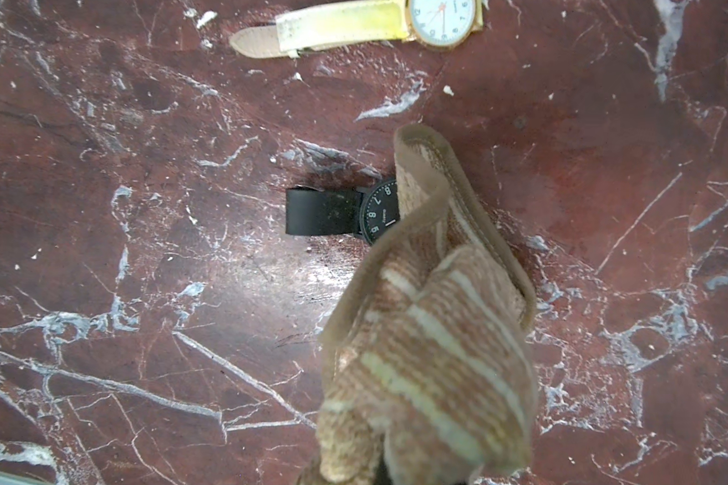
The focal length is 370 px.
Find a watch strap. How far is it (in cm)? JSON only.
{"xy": [320, 212], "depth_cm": 17.7}
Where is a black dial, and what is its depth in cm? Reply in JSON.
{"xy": [378, 212], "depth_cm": 18.9}
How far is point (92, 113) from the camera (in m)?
0.20
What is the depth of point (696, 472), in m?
0.22
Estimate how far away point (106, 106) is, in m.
0.20
